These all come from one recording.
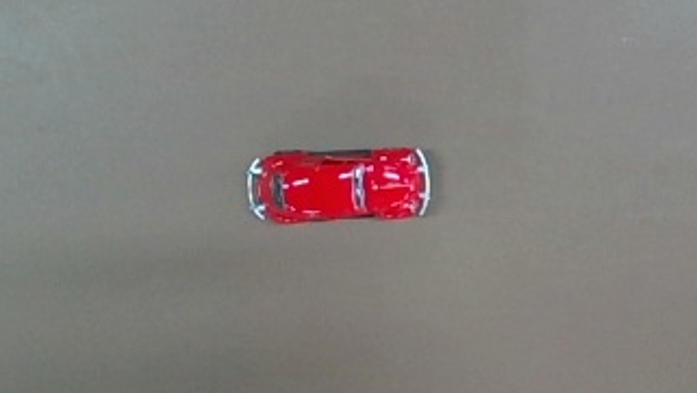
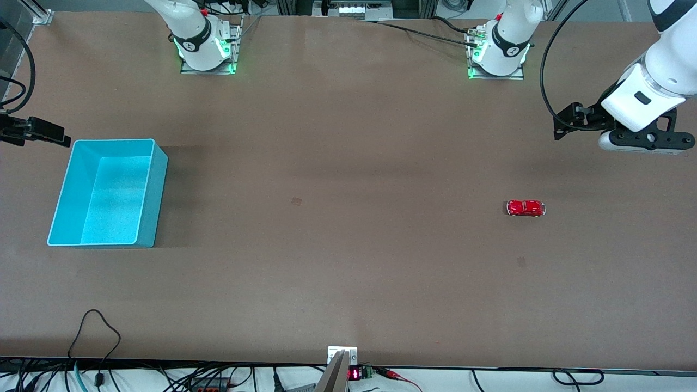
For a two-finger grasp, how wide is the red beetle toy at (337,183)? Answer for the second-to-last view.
about 0.041 m
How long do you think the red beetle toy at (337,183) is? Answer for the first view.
about 0.118 m
